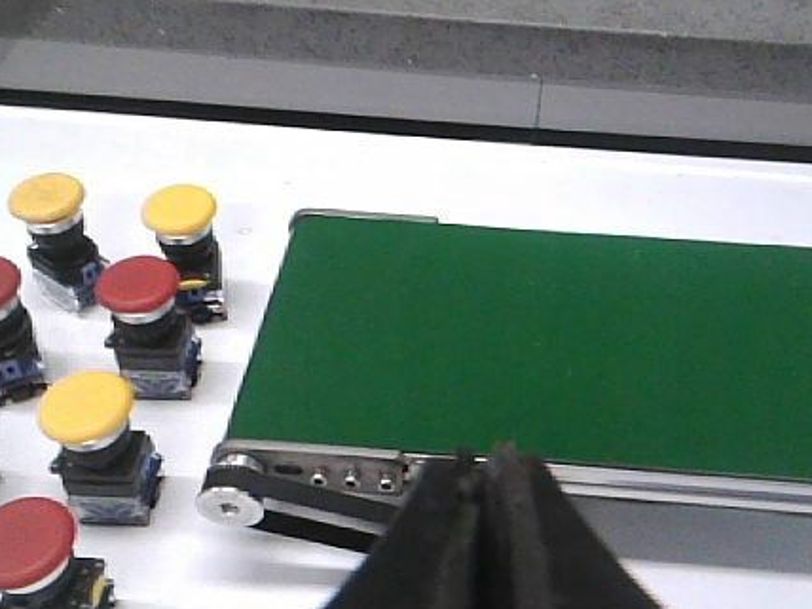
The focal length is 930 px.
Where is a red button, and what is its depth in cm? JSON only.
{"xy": [21, 543], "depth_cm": 34.9}
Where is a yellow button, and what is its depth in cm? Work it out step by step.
Location: (86, 406)
Edge pixels: (38, 407), (131, 407)
Apparent span = 131 - 38 = 93 px
Actual span: about 3.8 cm
Depth = focal length * actual span / apparent span = 930 * 3.8 / 93 = 38.0 cm
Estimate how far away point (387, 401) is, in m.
0.41
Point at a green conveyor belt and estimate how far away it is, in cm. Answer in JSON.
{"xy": [418, 336], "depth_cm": 44.0}
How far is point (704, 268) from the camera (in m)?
0.48
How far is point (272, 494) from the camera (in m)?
0.38
